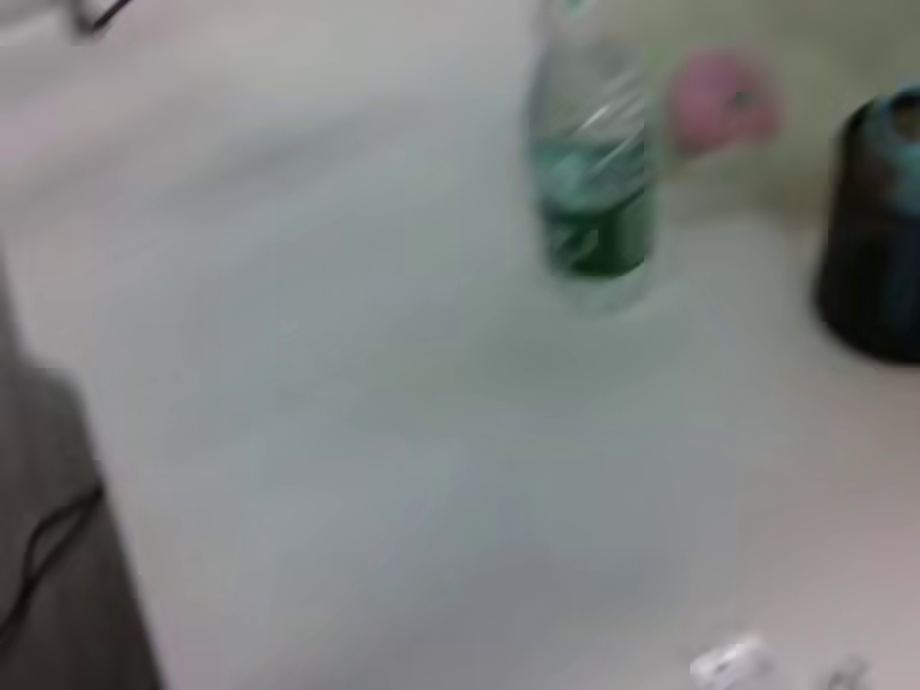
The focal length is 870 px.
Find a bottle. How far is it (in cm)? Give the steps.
Pixel: (590, 147)
Opposite edges: (530, 157), (649, 150)
Span in the image = √((649 - 530)² + (157 - 150)²) = 119 px
True span ≈ 5.5 cm
Depth = focal length · true span / span in the image = 870 · 5.5 / 119 = 40.2 cm
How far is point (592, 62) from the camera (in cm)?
36.0
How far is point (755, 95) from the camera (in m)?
0.493
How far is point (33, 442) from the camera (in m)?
1.327
